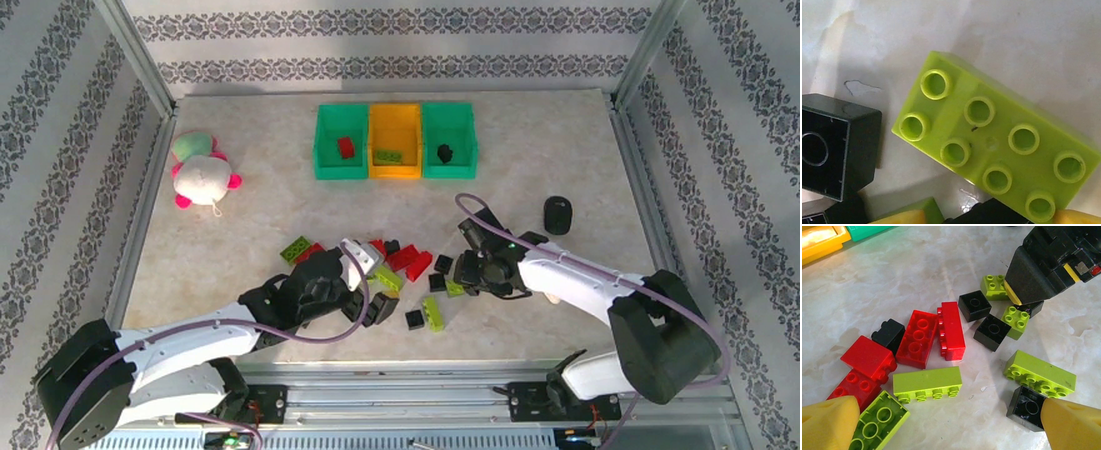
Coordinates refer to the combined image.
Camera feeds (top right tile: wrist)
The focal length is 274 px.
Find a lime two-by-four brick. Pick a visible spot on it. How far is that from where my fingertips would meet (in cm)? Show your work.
Where the fingertips would meet: at (992, 223), depth ≈ 9.3 cm
Lime two-by-four brick: at (997, 138), depth ≈ 8.7 cm
Forward = object depth - fingertip depth = 8.7 - 9.3 = -0.6 cm
Right of the fingertips ≈ 0.2 cm
Down from the fingertips ≈ -3.0 cm
Straight-line distance = √(forward² + right² + down²) = √((-0.6)² + 0.2² + (-3.0)²) = 3.1 cm
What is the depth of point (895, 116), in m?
0.114
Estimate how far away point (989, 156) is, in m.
0.088
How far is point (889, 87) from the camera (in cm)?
11.2
